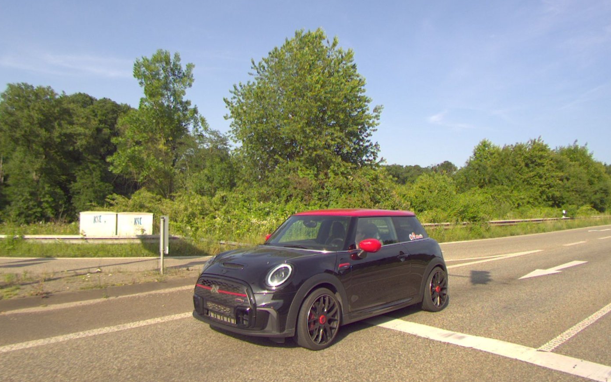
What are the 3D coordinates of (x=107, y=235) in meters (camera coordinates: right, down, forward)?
(-7.76, 1.69, 16.18)

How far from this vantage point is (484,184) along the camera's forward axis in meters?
53.4

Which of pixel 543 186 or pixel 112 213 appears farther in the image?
pixel 543 186

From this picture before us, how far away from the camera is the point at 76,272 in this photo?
10228 mm

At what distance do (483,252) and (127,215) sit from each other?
13192 millimetres

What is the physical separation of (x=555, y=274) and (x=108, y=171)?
58.0 feet

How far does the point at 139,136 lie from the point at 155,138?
49.1 inches

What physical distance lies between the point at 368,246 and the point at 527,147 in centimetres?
4560

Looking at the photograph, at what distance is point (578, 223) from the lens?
34.8 m

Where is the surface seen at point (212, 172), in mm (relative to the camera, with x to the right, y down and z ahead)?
(-9339, -1768, 42370)

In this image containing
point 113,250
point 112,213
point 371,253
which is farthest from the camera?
point 112,213

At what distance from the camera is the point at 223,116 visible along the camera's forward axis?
78.6 feet

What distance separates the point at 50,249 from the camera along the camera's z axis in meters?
14.5

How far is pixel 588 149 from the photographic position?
53.0 m

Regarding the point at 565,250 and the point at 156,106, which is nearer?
the point at 565,250

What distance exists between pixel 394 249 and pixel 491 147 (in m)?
54.1

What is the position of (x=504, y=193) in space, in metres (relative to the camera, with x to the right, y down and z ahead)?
(18.67, 0.20, 43.53)

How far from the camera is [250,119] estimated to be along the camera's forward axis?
2181cm

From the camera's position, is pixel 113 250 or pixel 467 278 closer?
pixel 467 278

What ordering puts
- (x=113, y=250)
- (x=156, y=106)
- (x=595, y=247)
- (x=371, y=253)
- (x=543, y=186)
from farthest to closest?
(x=543, y=186) > (x=156, y=106) > (x=595, y=247) > (x=113, y=250) > (x=371, y=253)

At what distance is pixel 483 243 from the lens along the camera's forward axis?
63.3 ft

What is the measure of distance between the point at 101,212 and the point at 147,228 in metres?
3.07

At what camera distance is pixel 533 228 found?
27992 mm
